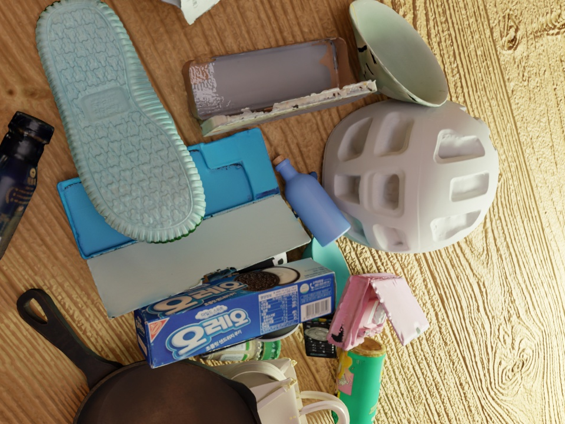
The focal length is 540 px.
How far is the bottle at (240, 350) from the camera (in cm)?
72.2
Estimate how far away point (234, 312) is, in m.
0.578
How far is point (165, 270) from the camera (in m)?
0.594
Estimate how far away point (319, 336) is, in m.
0.734
